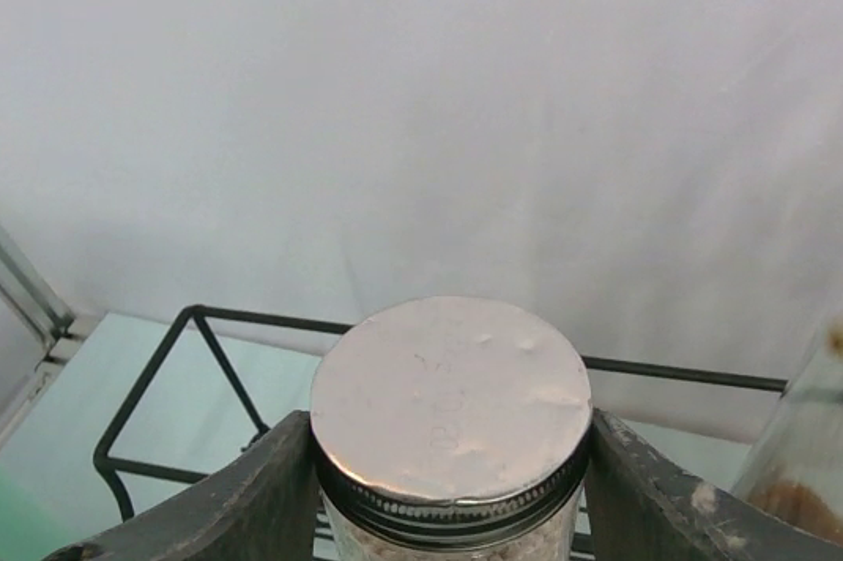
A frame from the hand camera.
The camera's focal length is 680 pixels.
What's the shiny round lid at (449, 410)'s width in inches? 2.1 inches
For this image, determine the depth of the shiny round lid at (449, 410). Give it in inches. 5.2 inches
